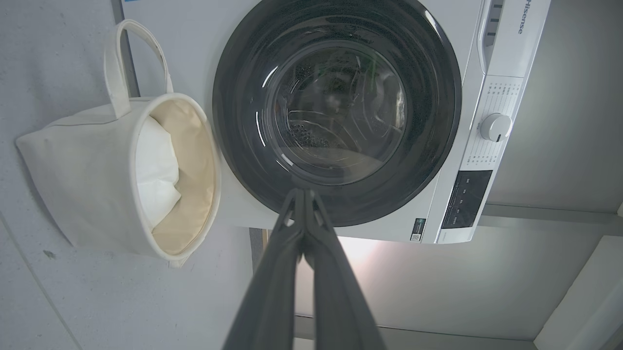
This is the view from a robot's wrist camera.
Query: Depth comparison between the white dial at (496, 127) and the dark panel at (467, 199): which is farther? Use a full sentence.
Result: For the white dial at (496, 127) versus the dark panel at (467, 199), the deeper object is the dark panel.
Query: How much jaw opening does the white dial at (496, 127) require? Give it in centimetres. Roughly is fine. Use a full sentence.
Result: The real width of the white dial at (496, 127) is roughly 5 centimetres.
